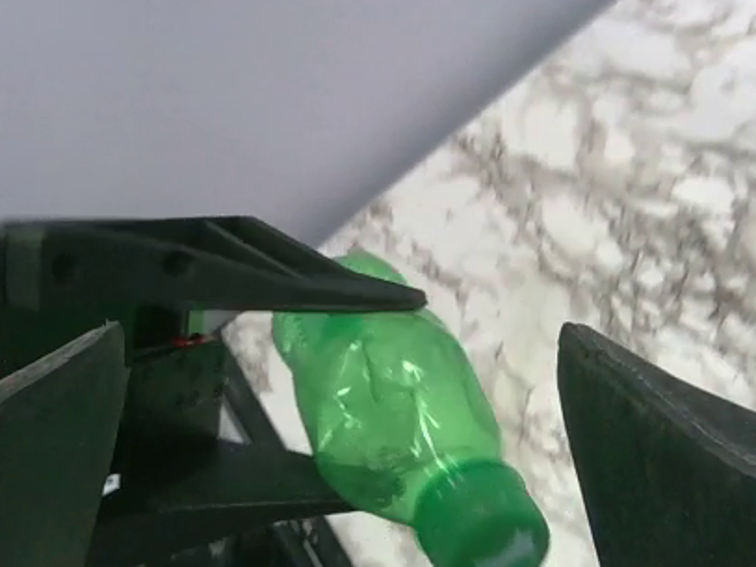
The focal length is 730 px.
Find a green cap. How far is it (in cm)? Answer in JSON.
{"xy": [480, 527], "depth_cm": 17.2}
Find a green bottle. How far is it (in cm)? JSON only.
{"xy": [396, 415], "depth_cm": 20.0}
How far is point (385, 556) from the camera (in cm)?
61.0
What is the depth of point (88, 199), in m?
0.690
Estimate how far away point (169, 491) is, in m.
0.230
